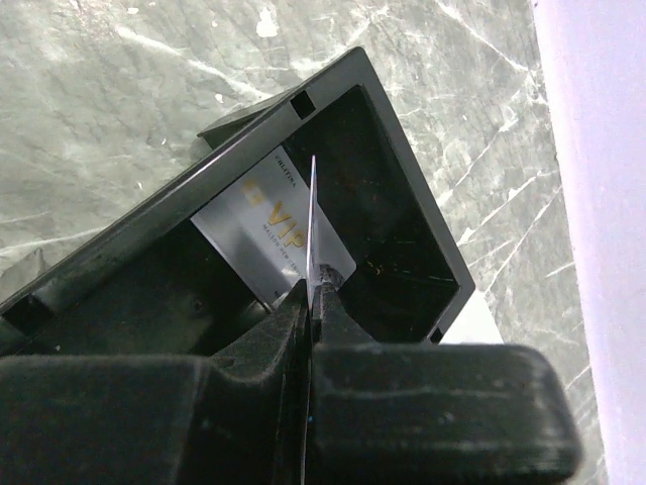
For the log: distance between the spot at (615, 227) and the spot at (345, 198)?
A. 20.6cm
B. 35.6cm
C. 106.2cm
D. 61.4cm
B
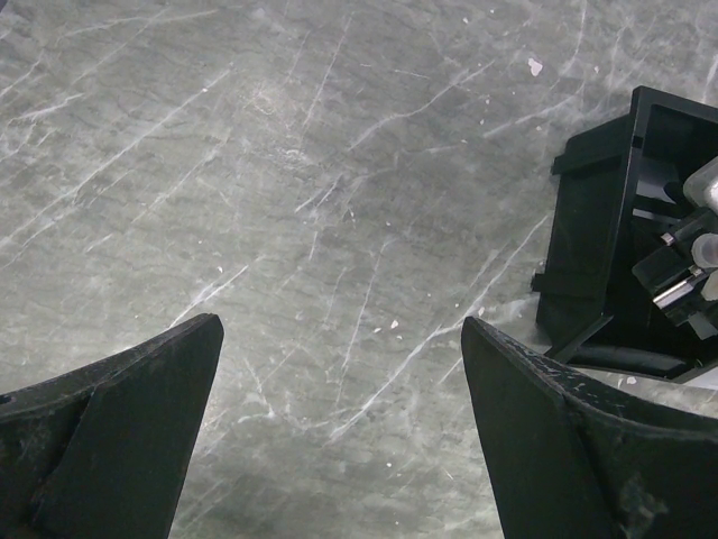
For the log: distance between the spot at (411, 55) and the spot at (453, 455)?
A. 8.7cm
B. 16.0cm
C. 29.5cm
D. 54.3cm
C
